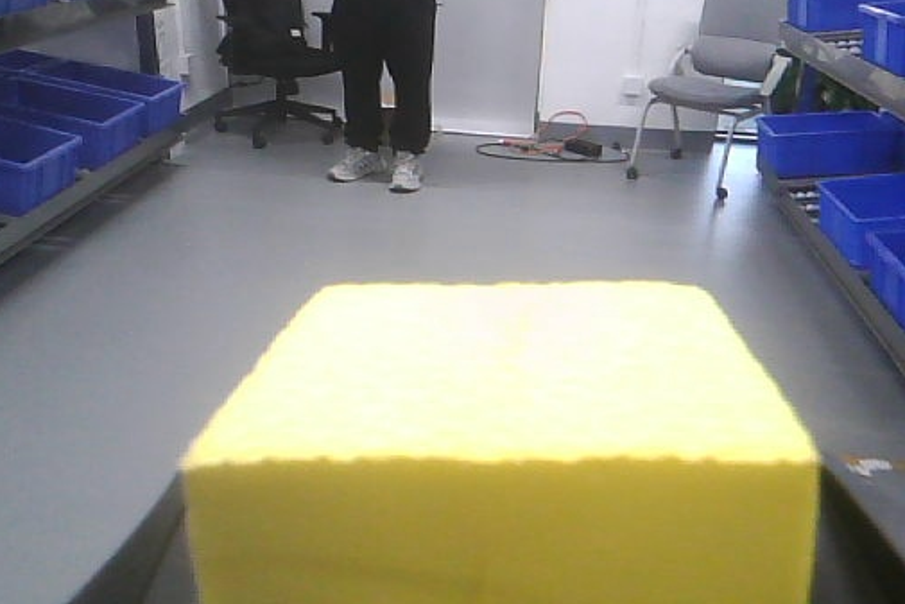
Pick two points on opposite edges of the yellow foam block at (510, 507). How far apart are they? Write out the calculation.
Physical size ~ 5.3 cm
Edges: (189, 507), (818, 507)
Size in pixels = 818 - 189 = 629 px
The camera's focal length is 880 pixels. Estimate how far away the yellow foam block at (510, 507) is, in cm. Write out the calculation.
Depth = focal length * physical size / size in pixels = 880 * 5.3 / 629 = 7.4 cm
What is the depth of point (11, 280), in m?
2.555
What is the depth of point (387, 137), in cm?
375.2
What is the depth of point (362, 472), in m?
0.072
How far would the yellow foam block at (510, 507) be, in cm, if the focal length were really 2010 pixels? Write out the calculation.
Depth = focal length * physical size / size in pixels = 2010 * 5.3 / 629 = 16.9 cm
